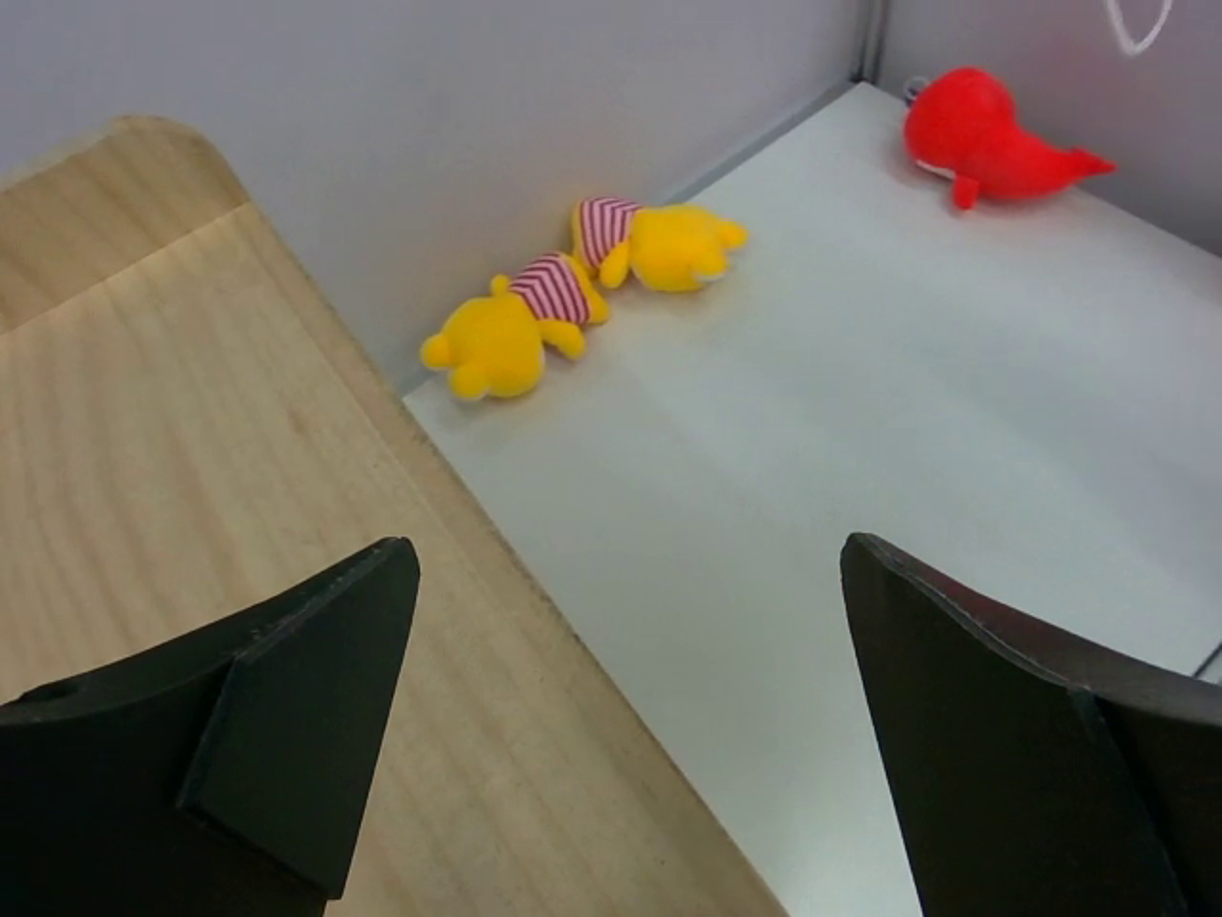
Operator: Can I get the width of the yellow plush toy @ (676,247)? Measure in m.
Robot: 0.092 m
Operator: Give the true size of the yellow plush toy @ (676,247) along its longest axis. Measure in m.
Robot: 0.176 m
